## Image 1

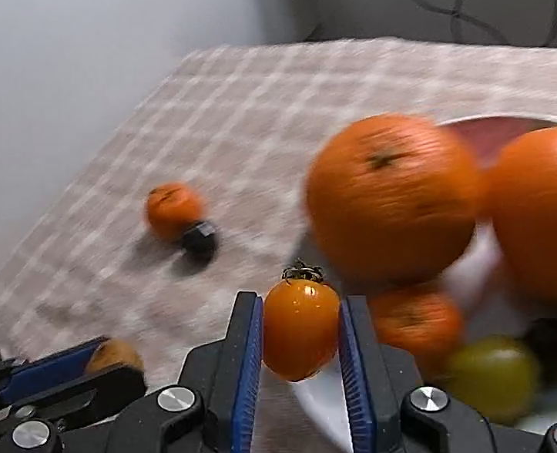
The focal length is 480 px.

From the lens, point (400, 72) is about 328mm away.
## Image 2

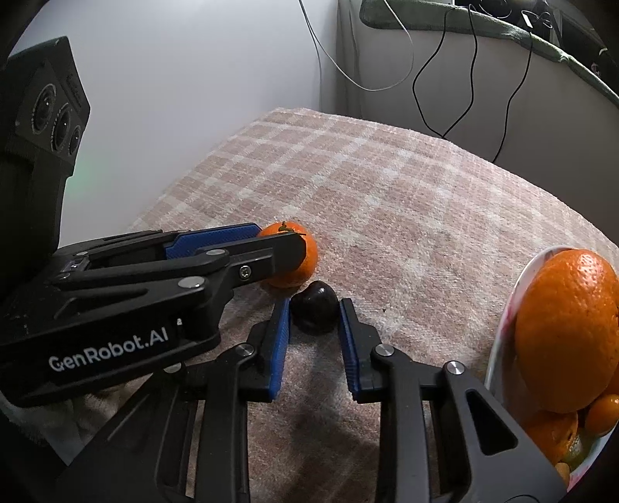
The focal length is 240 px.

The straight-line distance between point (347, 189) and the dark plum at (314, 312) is 106mm.
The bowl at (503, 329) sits 72mm from the camera.
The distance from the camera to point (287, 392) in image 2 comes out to 100mm.
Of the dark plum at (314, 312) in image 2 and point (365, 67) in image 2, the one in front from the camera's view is the dark plum at (314, 312) in image 2.
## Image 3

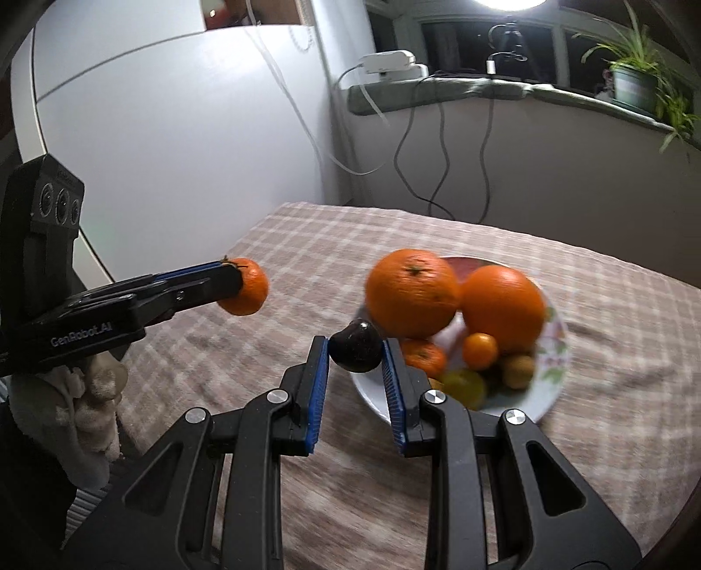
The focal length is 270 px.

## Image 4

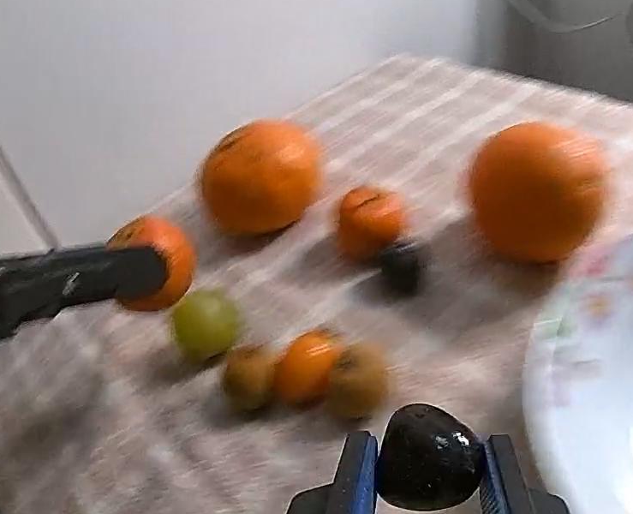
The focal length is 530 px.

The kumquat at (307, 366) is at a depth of 204mm.
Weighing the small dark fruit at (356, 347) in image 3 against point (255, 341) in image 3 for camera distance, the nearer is the small dark fruit at (356, 347) in image 3.
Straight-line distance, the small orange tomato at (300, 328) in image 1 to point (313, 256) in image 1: 91mm.
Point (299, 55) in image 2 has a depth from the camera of 320mm.
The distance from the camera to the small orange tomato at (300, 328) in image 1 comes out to 125mm.
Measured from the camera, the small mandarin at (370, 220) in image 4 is 254mm away.
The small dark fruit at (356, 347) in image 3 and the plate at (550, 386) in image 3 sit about 143mm from each other.
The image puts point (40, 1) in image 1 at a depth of 381mm.
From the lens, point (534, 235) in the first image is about 148mm away.
